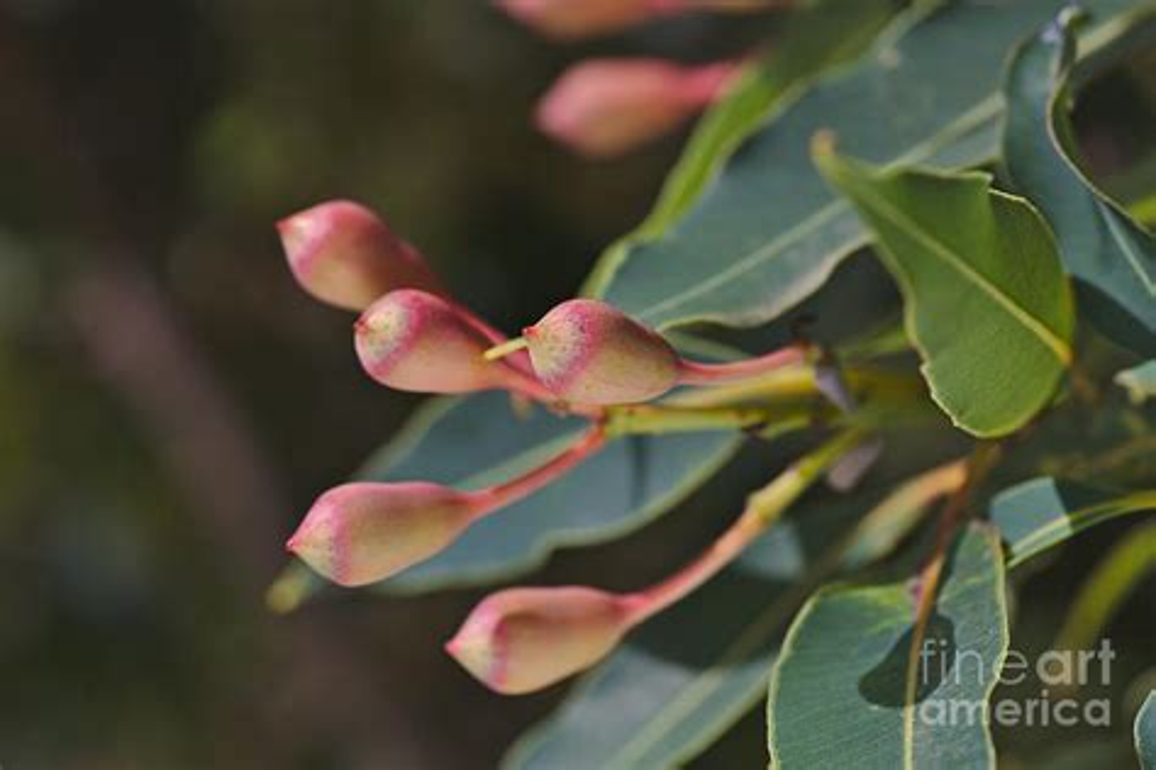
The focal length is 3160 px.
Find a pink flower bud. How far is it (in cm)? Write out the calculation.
Location: (410, 517)
Opposite edges: (296, 554), (601, 447)
Apparent size = sqrt((601 - 296)**2 + (554 - 447)**2) = 323 px
Physical size ~ 2.9 cm
Distance from the camera = focal length * physical size / apparent size = 3160 * 2.9 / 323 = 28.4 cm
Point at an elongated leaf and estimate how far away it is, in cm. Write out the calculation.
Location: (549, 510)
Opposite edges: (359, 476), (730, 456)
Apparent size = sqrt((730 - 359)**2 + (476 - 456)**2) = 372 px
Physical size ~ 4.1 cm
Distance from the camera = focal length * physical size / apparent size = 3160 * 4.1 / 372 = 34.8 cm
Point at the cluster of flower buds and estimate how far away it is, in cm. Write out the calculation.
Location: (469, 364)
Opposite edges: (352, 203), (601, 656)
Apparent size = sqrt((601 - 352)**2 + (656 - 203)**2) = 517 px
Physical size ~ 4.7 cm
Distance from the camera = focal length * physical size / apparent size = 3160 * 4.7 / 517 = 28.7 cm
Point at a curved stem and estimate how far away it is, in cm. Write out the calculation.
Location: (742, 529)
Opposite edges: (630, 625), (859, 432)
Apparent size = sqrt((859 - 630)**2 + (625 - 432)**2) = 299 px
Physical size ~ 3.0 cm
Distance from the camera = focal length * physical size / apparent size = 3160 * 3.0 / 299 = 31.7 cm
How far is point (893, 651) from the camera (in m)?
0.290
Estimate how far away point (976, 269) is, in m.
0.276
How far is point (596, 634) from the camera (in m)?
0.302
